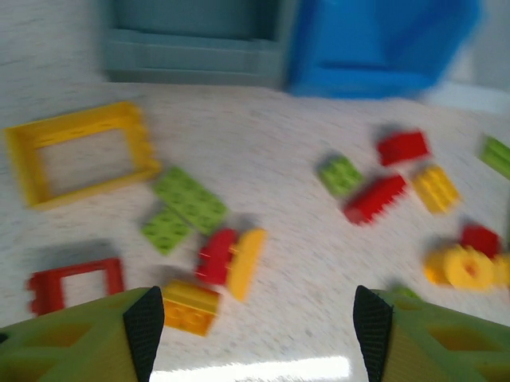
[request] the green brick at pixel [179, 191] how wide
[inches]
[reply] 1.2 in
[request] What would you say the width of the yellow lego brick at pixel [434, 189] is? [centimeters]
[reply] 3.6 cm
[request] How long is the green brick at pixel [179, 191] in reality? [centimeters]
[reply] 6.5 cm
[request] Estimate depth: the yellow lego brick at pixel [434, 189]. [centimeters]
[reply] 33.5 cm
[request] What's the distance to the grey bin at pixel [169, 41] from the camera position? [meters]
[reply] 0.245 m
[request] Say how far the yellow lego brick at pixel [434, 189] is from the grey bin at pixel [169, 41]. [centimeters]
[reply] 30.2 cm
